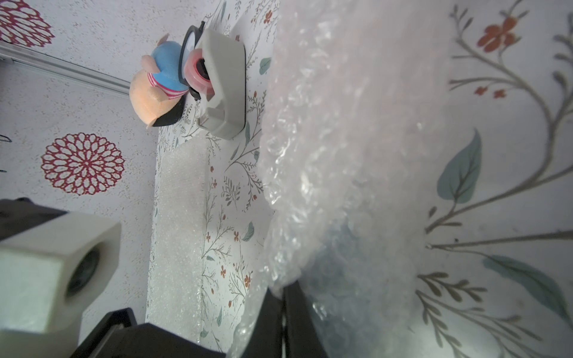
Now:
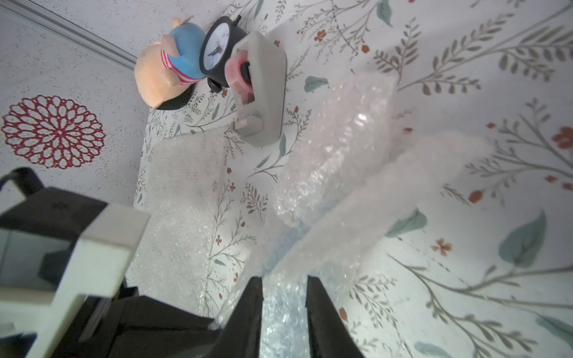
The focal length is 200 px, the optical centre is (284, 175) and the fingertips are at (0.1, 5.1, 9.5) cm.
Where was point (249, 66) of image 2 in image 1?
[204, 62]
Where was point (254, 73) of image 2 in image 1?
[209, 67]
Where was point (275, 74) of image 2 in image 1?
[233, 65]
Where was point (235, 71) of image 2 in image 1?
[191, 70]
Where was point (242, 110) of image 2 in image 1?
[207, 106]
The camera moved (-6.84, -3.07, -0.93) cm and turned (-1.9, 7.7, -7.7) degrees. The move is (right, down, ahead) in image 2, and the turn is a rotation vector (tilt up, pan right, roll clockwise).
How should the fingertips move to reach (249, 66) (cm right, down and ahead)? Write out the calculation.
Same point in image 1: (204, 62)
Lens distortion: small
Without the rotation = (204, 62) rotated by (1.9, -7.7, 7.7) degrees = (187, 33)
Parallax in x = 187 - 249 = -62 px
Pixels from centre = 187 - 284 = -97 px
Depth = (focal length × move right - pixels from centre × move ahead) / parallax = (200 × (-6.84) - (-97) × (-0.93)) / (-62) = (-1368 - 90.21) / (-62) = -1458.21 / (-62) = 23.5 cm
Right of the camera ≈ -4.1 cm
Down from the camera ≈ -12.0 cm
From the fingertips = (right, down, depth) - fingertips = (-4.1, -12.0, 23.5) - (0.1, 5.1, 9.5) = (-4.2, -17.1, 14.0) cm
Would closing now pinch that exact spot? no
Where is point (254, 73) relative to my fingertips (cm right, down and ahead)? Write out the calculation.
Same point in image 1: (209, 67)
Lens distortion: small
Without the rotation = (209, 67) rotated by (1.9, -7.7, 7.7) degrees = (192, 40)
Parallax in x = 192 - 254 = -62 px
Pixels from centre = 192 - 284 = -92 px
Depth = (focal length × move right - pixels from centre × move ahead) / parallax = (200 × (-6.84) - (-92) × (-0.93)) / (-62) = (-1368 - 85.56) / (-62) = -1453.56 / (-62) = 23.4 cm
Right of the camera ≈ -3.5 cm
Down from the camera ≈ -11.2 cm
From the fingertips = (right, down, depth) - fingertips = (-3.5, -11.2, 23.4) - (0.1, 5.1, 9.5) = (-3.6, -16.3, 13.9) cm
Would closing now pinch that exact spot? no
